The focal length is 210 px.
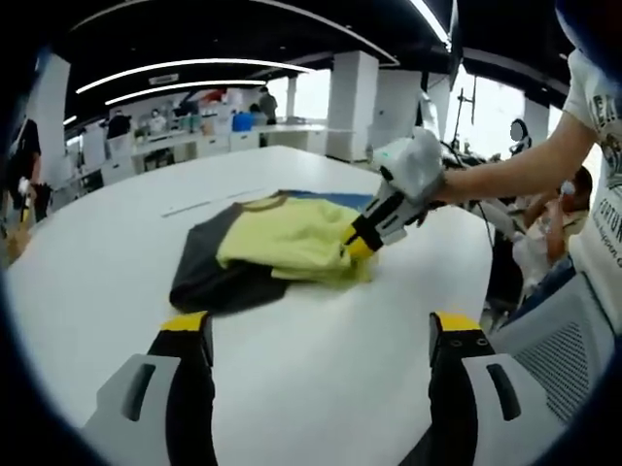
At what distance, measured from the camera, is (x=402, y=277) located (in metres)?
0.288

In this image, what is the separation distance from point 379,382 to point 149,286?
0.323m

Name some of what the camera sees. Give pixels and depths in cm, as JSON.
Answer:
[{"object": "garment", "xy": [272, 248], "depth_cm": 31.7}, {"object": "desk", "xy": [320, 359], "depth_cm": 18.0}]

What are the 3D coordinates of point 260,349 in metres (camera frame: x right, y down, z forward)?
(-0.062, 0.127, 0.184)

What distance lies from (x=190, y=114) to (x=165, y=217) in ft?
19.976

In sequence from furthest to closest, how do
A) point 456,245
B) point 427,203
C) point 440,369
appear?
1. point 456,245
2. point 427,203
3. point 440,369

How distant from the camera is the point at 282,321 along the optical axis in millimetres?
217

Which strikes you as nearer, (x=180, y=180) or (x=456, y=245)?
(x=456, y=245)

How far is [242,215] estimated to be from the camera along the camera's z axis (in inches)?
15.75

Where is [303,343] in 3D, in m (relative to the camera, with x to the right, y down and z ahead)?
(-0.017, 0.121, 0.196)

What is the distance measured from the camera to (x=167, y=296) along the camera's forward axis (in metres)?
0.213

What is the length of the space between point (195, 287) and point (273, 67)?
625.3cm

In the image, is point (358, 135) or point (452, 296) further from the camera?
point (358, 135)

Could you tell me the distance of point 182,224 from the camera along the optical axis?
362 mm

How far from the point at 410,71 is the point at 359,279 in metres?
4.973

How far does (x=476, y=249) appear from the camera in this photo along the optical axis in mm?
366

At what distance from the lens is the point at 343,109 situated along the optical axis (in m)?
3.609

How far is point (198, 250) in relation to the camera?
0.949 ft
